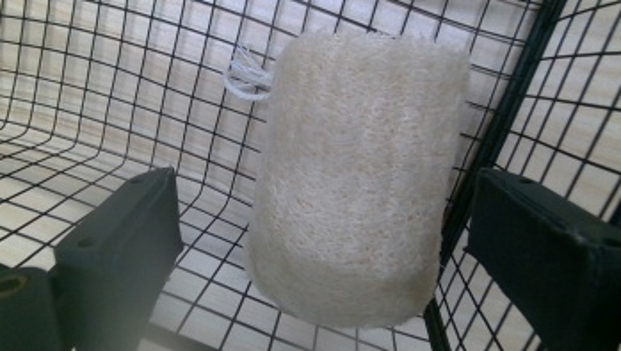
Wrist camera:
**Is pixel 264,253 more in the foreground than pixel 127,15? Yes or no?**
yes

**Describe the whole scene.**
A beige, rough-textured loofah sponge with a white string loop sits in a black wire mesh basket. Two dark gripper fingers reach in from the left and right edges of the view. A pale surface shows through the mesh behind it.

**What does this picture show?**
A pale beige loofah sponge with a white string loop lies in a black wire basket, with dark gripper fingers on either side of the view.

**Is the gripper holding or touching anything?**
No, its fingers are open and it doesn't appear to be holding anything.

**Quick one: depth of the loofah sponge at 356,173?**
101 mm

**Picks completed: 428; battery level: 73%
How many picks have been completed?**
428 picks

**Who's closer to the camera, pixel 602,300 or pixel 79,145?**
pixel 602,300

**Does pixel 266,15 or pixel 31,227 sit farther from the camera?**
pixel 31,227

